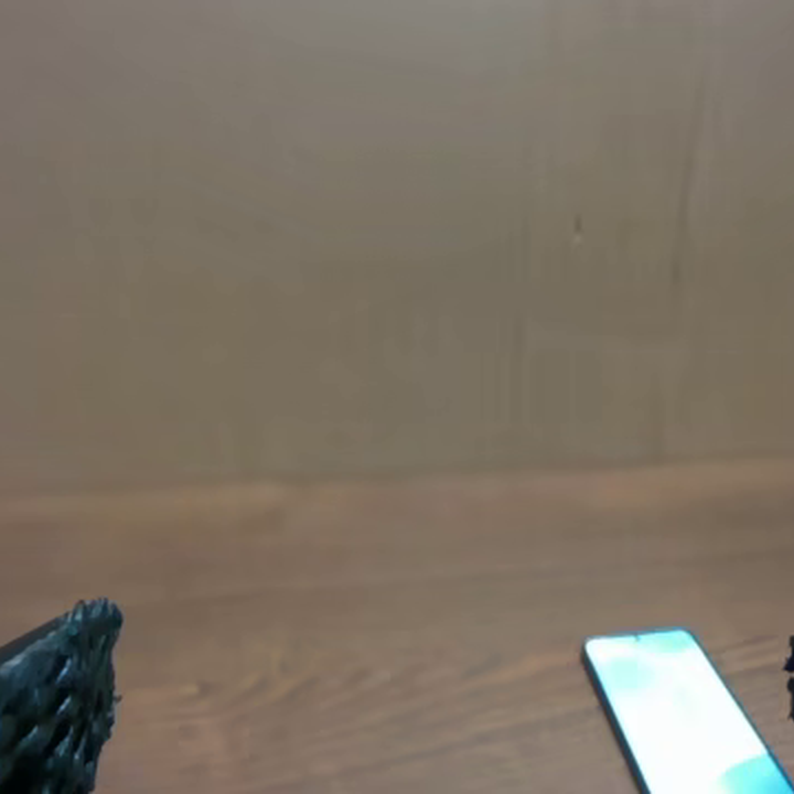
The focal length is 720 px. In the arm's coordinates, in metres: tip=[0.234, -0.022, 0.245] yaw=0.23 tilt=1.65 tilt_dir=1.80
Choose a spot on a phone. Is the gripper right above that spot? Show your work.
Phone: at (693, 746)
Going straight down, the gripper lands: below the picture
Gap right in the picture ≈ 0.133 m
Gap up in the picture ≈ 0.210 m
Picture right, in the arm's axes = (cos(yaw), sin(yaw)) = (cos(0.23), sin(0.23)) = (0.974, 0.228)
Picture up, in the arm's axes = (-sin(yaw), cos(yaw)) = (-0.228, 0.974)
Move = gap right · picture right + gap up · picture up = 0.133 · (0.974, 0.228) + 0.210 · (-0.228, 0.974) = (0.082, 0.235) m
Goal = tip + move = (0.234, -0.022) + (0.082, 0.235) = (0.316, 0.213) m
Distance to move = √(0.082² + 0.235²) = 0.249 m
Lined up (within 0.02 m)? 0.249 ≥ 0.02, so no
